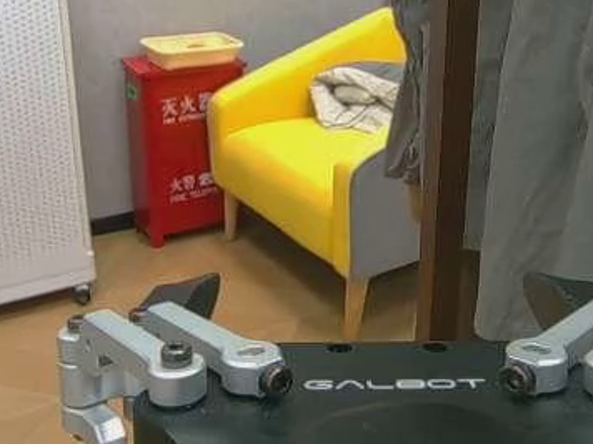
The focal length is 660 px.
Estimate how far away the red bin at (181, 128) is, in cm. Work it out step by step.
Actual size: about 52.3 cm
Edge pixels: (178, 232), (183, 69)
Size in the image = sqrt((183 - 178)^2 + (232 - 69)^2) = 163 px
Distance = focal length * actual size / size in the image = 660 * 52.3 / 163 = 211.8 cm
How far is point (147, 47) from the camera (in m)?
1.99
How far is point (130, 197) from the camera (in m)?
2.17
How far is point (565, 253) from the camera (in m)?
0.52
